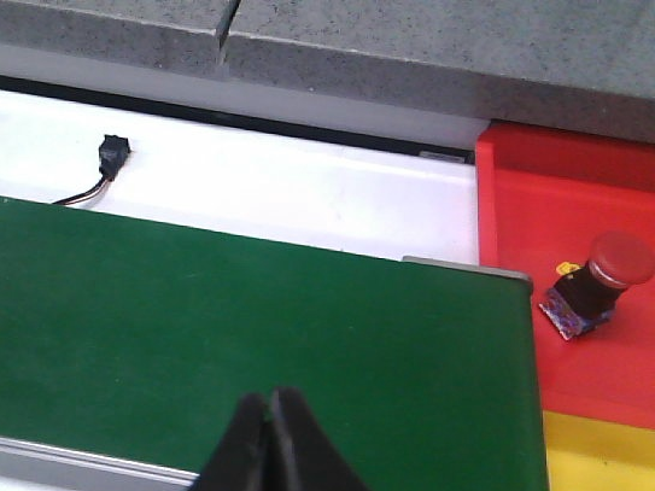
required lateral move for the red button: right
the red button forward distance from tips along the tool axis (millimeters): 246
